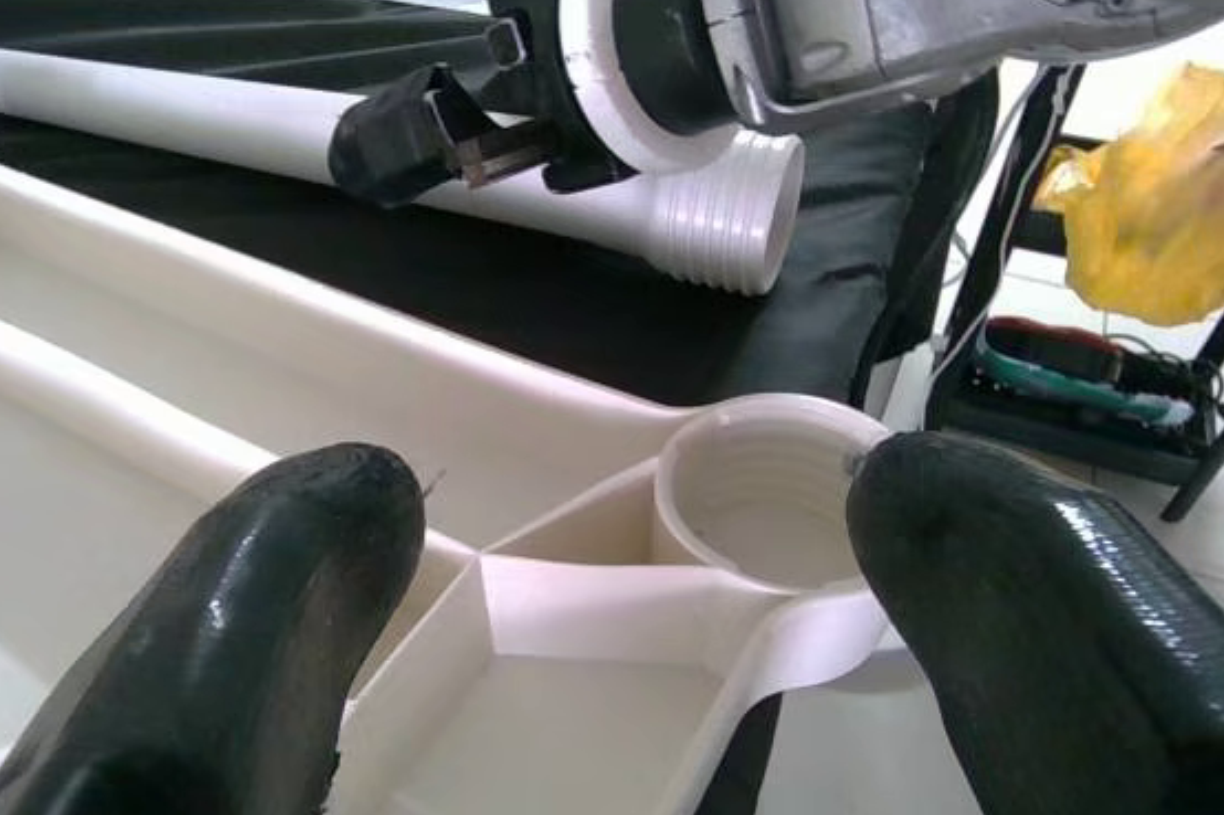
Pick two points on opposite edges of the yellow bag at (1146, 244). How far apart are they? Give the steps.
Physical size: about 19.4 cm
Edge pixels: (1146, 102), (1146, 323)
Size in pixels = 323 - 102 = 221 px
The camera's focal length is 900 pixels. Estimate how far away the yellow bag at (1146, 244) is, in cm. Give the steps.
Depth = focal length * physical size / size in pixels = 900 * 19.4 / 221 = 79.0 cm
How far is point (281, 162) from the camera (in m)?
0.387
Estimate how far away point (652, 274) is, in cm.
35.3
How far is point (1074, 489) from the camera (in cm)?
7.5
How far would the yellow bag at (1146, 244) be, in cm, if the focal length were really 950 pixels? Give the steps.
Depth = focal length * physical size / size in pixels = 950 * 19.4 / 221 = 83.4 cm
